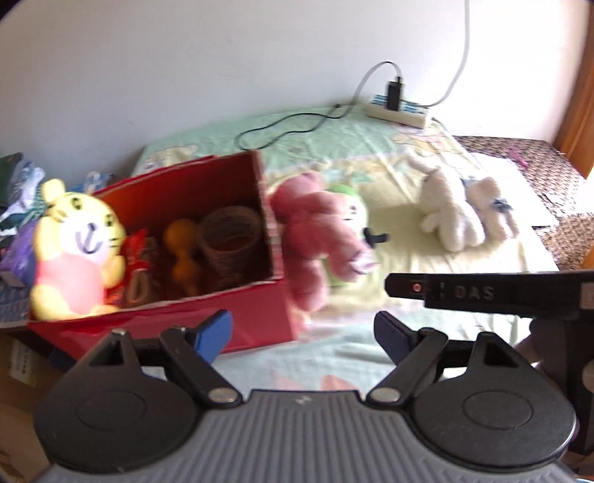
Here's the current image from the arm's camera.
- So how far away from us is the blue bow at (503, 205) in this picture?
- Roughly 35.9cm from the viewpoint.
- Point to a red box.
- (186, 312)
- What distance is the spot at pixel (224, 200) from the camera at?
- That's 35.5cm.
- white rabbit plush visible?
- yes
